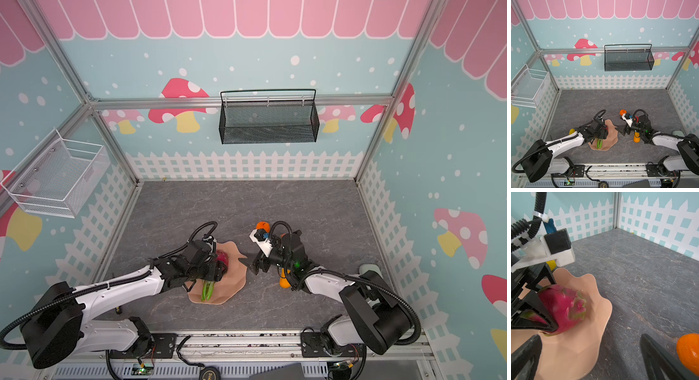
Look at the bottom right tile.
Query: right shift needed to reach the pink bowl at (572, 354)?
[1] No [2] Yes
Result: 1
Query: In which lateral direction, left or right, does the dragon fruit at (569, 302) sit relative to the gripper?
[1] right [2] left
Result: 2
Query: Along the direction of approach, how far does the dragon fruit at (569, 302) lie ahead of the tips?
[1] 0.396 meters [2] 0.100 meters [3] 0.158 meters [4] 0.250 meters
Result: 2
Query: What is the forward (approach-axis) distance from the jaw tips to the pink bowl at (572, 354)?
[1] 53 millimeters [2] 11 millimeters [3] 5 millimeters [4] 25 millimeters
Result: 1
